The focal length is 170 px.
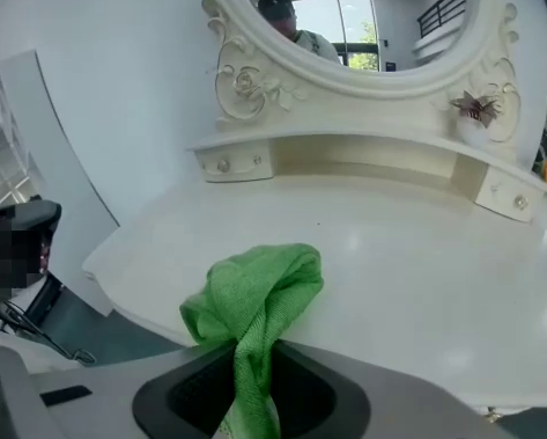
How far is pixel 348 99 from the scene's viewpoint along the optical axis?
313mm

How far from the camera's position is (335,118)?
34.3cm

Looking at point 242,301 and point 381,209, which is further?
point 381,209

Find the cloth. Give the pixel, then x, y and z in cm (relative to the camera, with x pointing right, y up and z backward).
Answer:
(254, 300), at (-1.1, -4.8, -9.6)

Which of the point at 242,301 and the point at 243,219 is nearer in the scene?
the point at 242,301

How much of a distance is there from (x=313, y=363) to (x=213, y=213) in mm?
254

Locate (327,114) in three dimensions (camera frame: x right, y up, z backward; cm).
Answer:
(11.4, 22.1, -34.3)

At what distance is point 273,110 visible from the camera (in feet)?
1.215

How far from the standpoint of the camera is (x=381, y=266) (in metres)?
0.154

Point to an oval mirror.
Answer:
(361,11)

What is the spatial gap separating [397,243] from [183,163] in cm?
64.2

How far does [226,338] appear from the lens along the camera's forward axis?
8.8cm

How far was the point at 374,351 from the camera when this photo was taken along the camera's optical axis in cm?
9.5

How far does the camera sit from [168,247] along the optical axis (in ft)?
0.726

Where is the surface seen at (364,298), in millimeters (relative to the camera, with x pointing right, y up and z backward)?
(80, -64, -131)

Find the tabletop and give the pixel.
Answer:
[430,265]

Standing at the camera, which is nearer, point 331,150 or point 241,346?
point 241,346

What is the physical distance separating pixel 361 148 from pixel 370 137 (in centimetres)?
3.2

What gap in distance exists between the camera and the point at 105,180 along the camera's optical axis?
0.766 m

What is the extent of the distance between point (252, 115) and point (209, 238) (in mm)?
317
